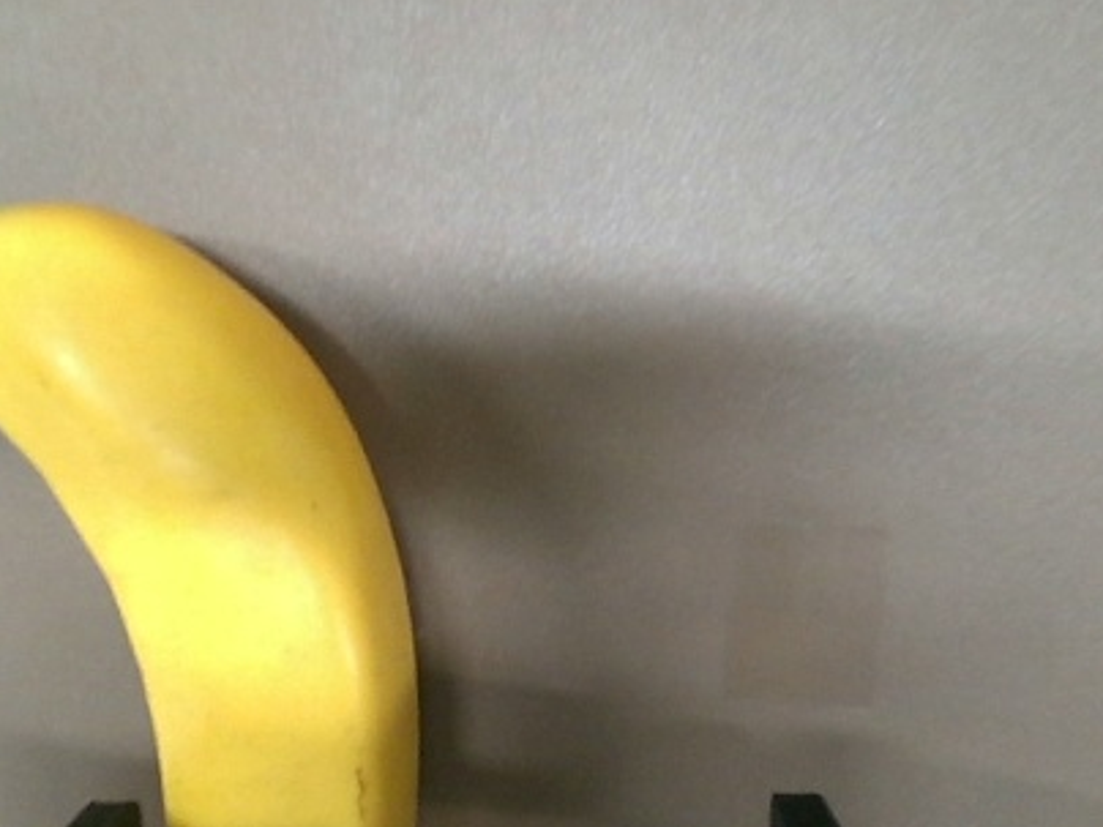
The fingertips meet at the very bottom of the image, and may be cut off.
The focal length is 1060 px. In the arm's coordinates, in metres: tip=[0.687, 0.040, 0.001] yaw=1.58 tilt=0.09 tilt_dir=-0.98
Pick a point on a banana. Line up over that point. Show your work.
Banana: at (236, 574)
Where the gripper would land: (465, 815)
Gap right in the image ≈ -0.024 m
Gap up in the image ≈ 0.048 m
Image right, in the arm's axes = (cos(yaw), sin(yaw)) = (cos(1.58), sin(1.58)) = (-0.009, 1.000)
Image up, in the arm's axes = (-sin(yaw), cos(yaw)) = (-1.000, -0.009)
Move = gap right × image right + gap up × image up = -0.024 × (-0.009, 1.000) + 0.048 × (-1.000, -0.009) = (-0.048, -0.024) m
New position = tip + move = (0.687, 0.040) + (-0.048, -0.024) = (0.639, 0.016) m
Distance to move = √((-0.048)² + (-0.024)²) = 0.054 m
Lined up before moving (within 0.02 m)? 0.054 ≥ 0.02, so no
